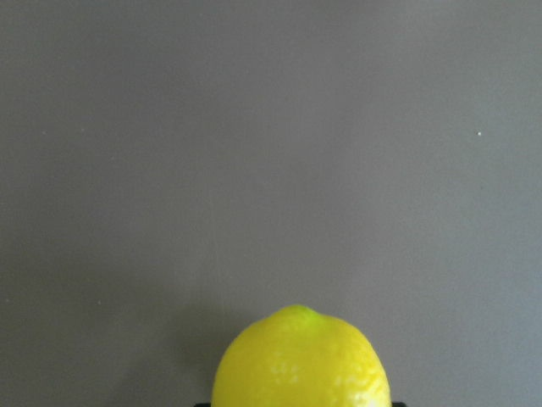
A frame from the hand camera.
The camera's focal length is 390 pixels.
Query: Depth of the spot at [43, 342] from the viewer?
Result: 17 cm.
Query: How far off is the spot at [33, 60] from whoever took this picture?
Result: 17 cm.
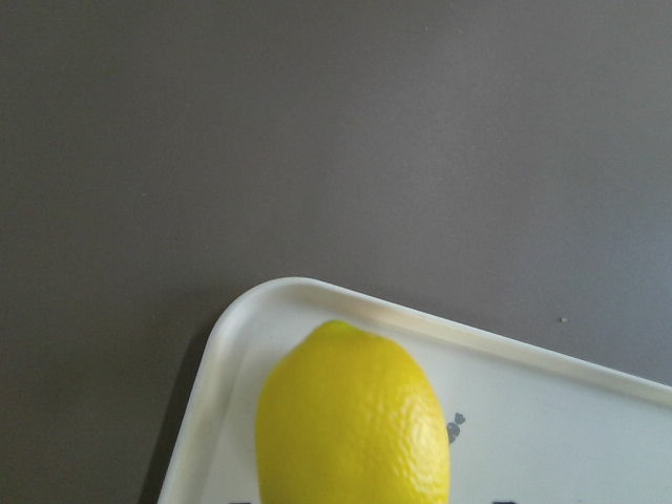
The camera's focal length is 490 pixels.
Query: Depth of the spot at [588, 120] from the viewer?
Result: 26 cm.
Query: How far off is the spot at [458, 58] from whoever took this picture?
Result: 24 cm.
